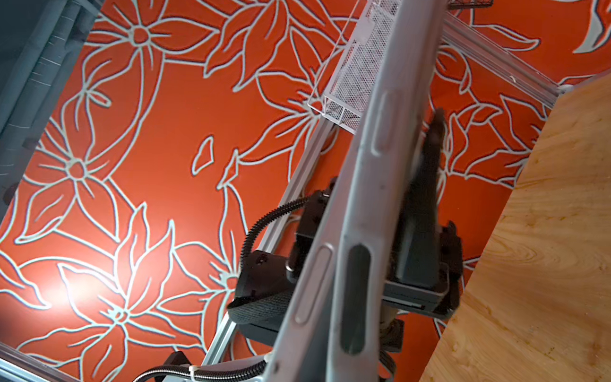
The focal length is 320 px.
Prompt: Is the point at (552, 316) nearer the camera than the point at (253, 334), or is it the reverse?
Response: point at (253, 334)

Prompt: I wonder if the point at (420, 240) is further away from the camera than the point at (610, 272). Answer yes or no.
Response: No.

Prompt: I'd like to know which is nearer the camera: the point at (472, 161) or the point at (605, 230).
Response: point at (605, 230)

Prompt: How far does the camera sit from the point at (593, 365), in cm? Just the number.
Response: 30.0

